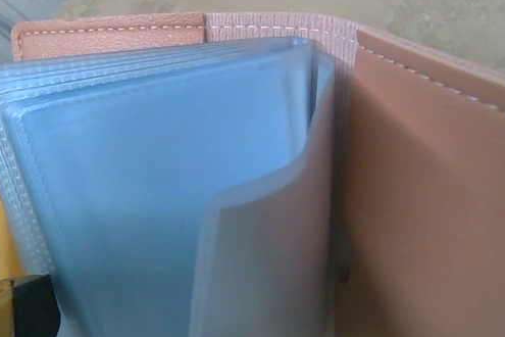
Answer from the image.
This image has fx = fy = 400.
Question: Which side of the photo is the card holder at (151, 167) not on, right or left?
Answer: Right.

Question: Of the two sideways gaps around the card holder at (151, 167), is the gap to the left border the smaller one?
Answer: Yes.

